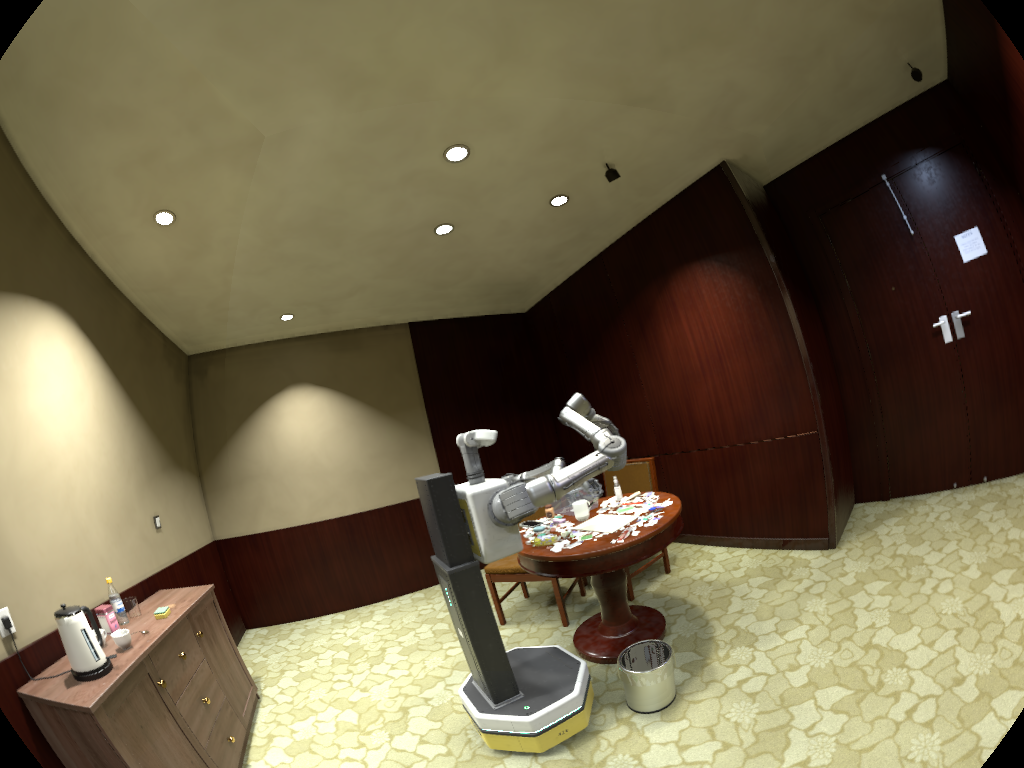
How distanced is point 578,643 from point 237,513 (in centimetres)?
296.3

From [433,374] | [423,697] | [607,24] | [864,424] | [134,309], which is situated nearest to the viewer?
[607,24]

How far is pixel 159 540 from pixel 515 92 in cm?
318.8

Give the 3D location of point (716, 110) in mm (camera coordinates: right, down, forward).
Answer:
(1108, -1481, 1366)

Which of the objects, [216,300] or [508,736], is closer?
[508,736]

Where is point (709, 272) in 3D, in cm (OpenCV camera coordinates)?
(135.8, -76.7, 218.1)

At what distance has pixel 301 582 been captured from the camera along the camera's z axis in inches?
101.81

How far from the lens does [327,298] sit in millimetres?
2593

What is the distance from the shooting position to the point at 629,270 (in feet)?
9.25

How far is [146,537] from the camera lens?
1254 millimetres

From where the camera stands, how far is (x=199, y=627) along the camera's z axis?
1027 mm

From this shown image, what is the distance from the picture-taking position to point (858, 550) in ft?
4.39

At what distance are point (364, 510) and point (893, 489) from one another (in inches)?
175.35

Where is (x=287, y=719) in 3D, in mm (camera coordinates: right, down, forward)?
(-1217, 1819, 1101)

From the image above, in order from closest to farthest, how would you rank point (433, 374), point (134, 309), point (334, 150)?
point (334, 150) < point (134, 309) < point (433, 374)

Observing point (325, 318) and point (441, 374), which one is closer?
point (325, 318)

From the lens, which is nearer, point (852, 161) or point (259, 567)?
point (852, 161)

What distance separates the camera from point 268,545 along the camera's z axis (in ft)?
8.33

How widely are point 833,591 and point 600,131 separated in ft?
8.93

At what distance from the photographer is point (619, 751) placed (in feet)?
2.71

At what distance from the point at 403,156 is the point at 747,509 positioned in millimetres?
3020

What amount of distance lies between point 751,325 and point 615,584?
5.790 feet

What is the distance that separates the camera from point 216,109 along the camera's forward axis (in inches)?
29.48
